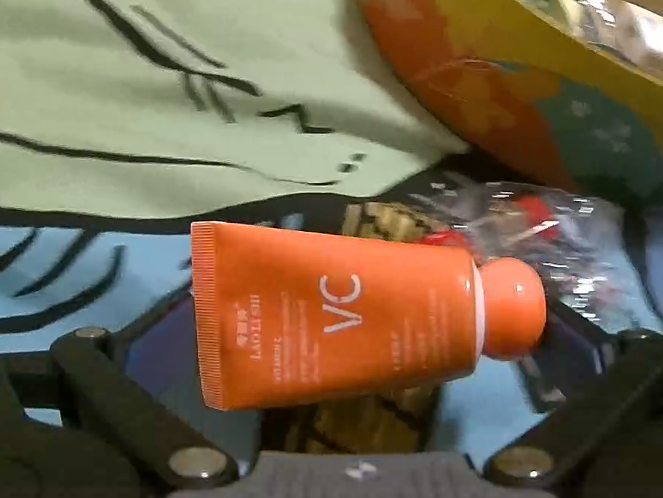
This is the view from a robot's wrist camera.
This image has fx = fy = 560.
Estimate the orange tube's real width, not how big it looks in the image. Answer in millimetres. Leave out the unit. 35
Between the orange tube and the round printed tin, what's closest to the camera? orange tube
